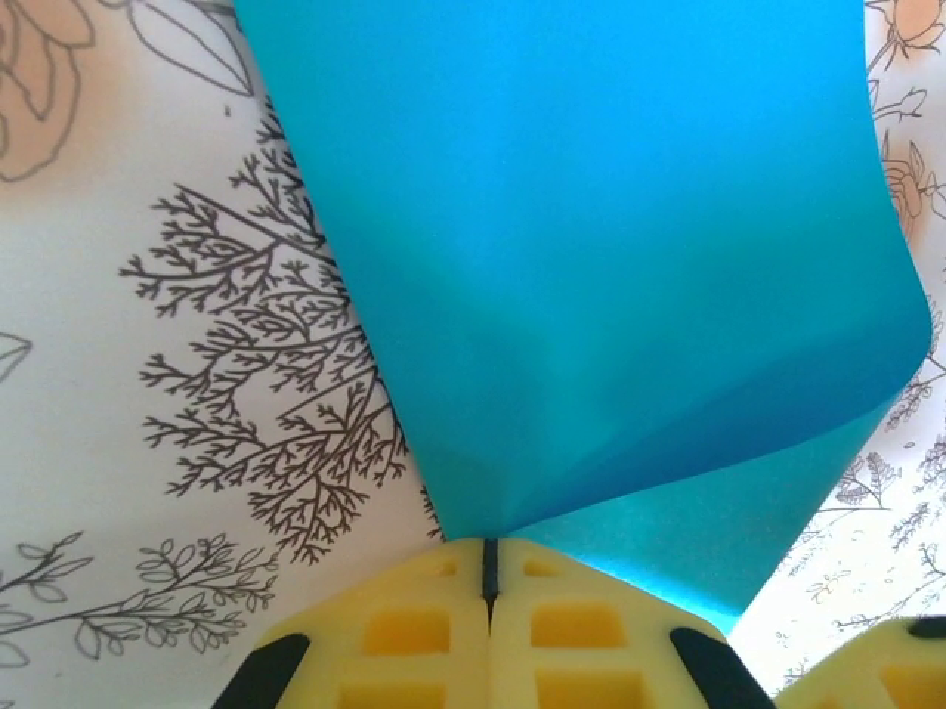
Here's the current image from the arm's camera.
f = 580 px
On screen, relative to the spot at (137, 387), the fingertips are lower.
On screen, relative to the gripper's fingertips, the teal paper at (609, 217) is higher.
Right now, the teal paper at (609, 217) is 5.8 centimeters from the gripper tips.
